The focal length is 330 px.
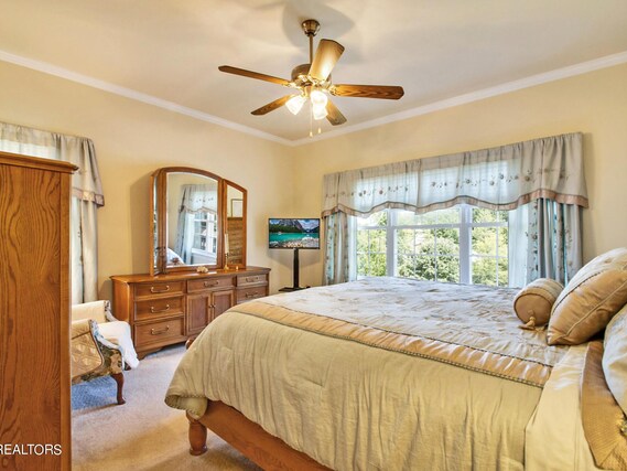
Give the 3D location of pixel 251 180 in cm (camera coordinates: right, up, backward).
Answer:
(-88, 78, -468)

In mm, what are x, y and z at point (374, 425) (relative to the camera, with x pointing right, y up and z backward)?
(207, -647, -1117)

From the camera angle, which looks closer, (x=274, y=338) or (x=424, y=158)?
(x=274, y=338)

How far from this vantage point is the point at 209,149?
4.19m

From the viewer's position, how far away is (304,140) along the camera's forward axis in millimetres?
5056

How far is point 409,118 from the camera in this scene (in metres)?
3.97

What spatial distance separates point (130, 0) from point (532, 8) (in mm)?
2634

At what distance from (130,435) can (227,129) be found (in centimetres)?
353

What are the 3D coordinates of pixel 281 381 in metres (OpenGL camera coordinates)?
(-0.14, -0.62, -1.40)

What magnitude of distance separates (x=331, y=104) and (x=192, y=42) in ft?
3.88

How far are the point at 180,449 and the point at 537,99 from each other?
4.05 metres

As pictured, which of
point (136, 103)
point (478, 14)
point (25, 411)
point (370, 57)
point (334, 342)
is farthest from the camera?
point (136, 103)

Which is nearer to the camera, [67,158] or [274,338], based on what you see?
[274,338]

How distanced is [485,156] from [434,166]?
519 millimetres

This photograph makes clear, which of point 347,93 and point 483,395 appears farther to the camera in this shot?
point 347,93

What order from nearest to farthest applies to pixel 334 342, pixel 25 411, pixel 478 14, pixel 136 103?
pixel 25 411, pixel 334 342, pixel 478 14, pixel 136 103

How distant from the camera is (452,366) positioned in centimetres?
106

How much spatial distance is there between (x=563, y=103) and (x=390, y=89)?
192cm

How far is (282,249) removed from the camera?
500 cm

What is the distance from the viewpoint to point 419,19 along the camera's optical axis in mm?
2280

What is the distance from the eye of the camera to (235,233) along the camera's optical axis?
4322mm

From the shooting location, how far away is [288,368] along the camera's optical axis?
1.39 m

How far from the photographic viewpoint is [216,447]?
190 centimetres
